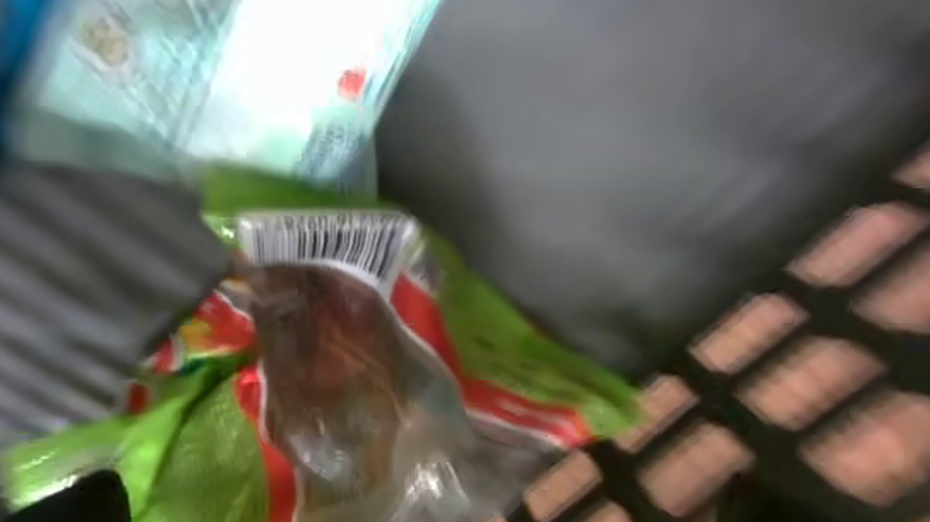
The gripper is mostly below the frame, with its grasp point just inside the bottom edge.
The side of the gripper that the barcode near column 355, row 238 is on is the left.
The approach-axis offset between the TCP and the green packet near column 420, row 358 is 5.3 centimetres.
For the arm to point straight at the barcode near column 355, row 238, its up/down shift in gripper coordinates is 2.7 centimetres up.
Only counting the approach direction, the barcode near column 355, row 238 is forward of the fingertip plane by 6.0 centimetres.
